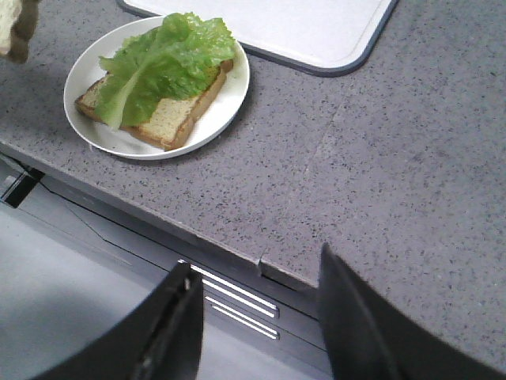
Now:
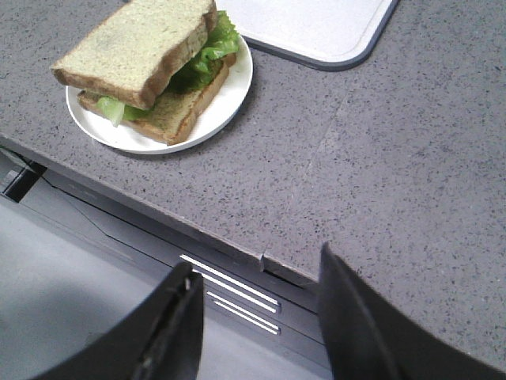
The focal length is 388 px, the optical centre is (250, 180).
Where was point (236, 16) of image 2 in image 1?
[233, 22]
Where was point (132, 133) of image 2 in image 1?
[130, 139]
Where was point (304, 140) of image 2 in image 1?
[301, 145]
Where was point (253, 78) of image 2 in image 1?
[250, 84]
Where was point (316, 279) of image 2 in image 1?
[314, 284]
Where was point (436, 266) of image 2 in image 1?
[433, 270]
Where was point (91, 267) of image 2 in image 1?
[89, 273]
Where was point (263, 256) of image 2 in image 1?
[261, 261]
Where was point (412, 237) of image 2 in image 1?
[409, 242]
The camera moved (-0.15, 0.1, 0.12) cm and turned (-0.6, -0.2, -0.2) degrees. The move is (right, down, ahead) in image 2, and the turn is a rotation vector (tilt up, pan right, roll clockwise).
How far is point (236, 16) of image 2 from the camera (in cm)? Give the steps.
Match in image 1: (233, 22)
Lens distortion: small
With the camera's turn undone = (233, 22) rotated by (0.6, 0.2, 0.2) degrees = (235, 17)
Disparity in x = 235 - 236 = -1 px, too small to triangulate
Depth: about 43.5 cm
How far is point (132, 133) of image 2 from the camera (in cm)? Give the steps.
Match in image 1: (130, 139)
Lens distortion: small
With the camera's turn undone = (130, 139) rotated by (0.6, 0.2, 0.2) degrees = (131, 135)
Disparity in y = 135 - 133 = 2 px, too small to triangulate
Depth: about 36.9 cm
